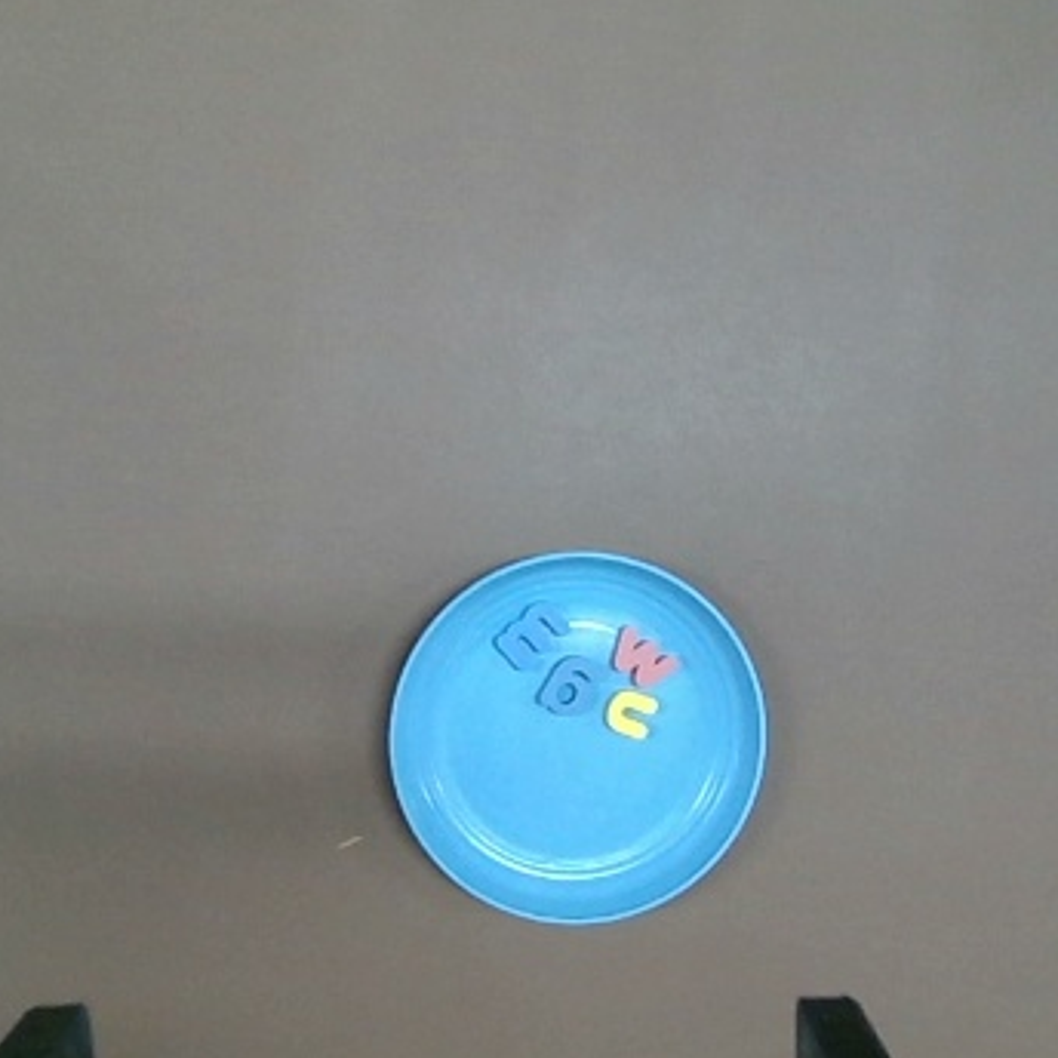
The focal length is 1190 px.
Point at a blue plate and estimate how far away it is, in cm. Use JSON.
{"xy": [576, 718], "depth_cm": 63.9}
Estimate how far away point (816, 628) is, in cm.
64.8
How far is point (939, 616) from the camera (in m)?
0.651
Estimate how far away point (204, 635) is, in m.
0.630
